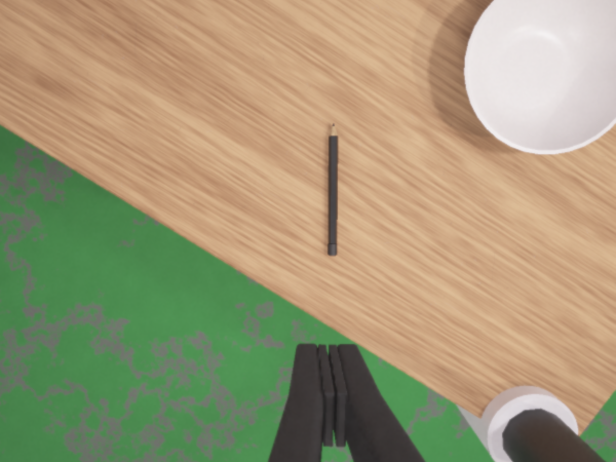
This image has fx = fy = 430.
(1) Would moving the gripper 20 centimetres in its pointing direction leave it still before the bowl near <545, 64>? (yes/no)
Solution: Yes
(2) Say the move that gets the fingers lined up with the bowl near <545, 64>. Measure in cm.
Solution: 22.5 centimetres right, 14.0 centimetres up
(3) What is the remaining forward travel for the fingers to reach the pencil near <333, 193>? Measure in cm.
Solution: 30.0 centimetres
